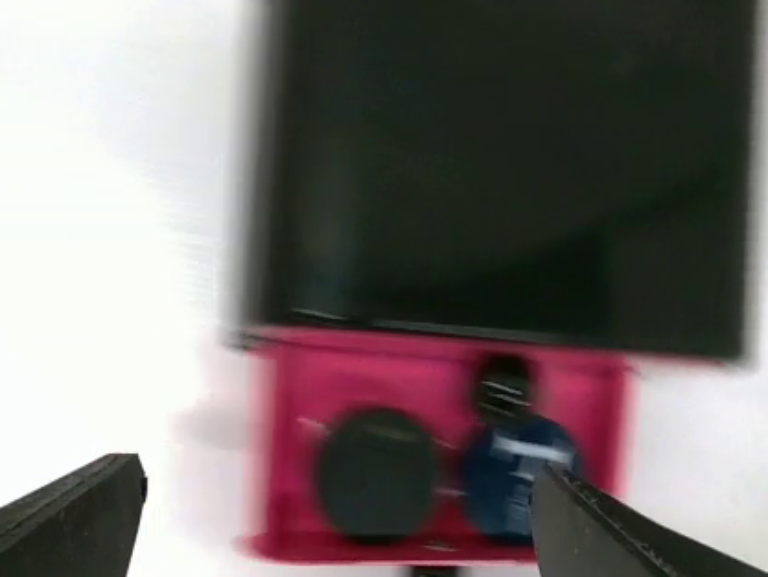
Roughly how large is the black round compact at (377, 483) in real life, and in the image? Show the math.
Actual size ≈ 6.1 cm
Opposite edges: (377, 408), (377, 542)
Size in pixels = 542 - 408 = 134 px
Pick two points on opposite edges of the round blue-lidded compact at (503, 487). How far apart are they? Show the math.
Actual size ≈ 6.0 cm
Opposite edges: (476, 525), (552, 421)
Size in pixels = sqrt((552 - 476)^2 + (525 - 421)^2) = 129 px
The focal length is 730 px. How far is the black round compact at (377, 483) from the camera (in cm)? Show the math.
Distance from the camera = focal length * actual size / size in pixels = 730 * 6.1 / 134 = 33.2 cm
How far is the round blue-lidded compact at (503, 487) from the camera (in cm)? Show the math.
Distance from the camera = focal length * actual size / size in pixels = 730 * 6.0 / 129 = 34.0 cm
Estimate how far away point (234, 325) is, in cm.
40.2
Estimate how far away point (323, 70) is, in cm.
23.2
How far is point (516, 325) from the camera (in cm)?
24.3
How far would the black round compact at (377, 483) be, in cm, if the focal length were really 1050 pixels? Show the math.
Distance from the camera = focal length * actual size / size in pixels = 1050 * 6.1 / 134 = 47.8 cm
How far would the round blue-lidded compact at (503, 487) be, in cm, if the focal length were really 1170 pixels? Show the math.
Distance from the camera = focal length * actual size / size in pixels = 1170 * 6.0 / 129 = 54.4 cm
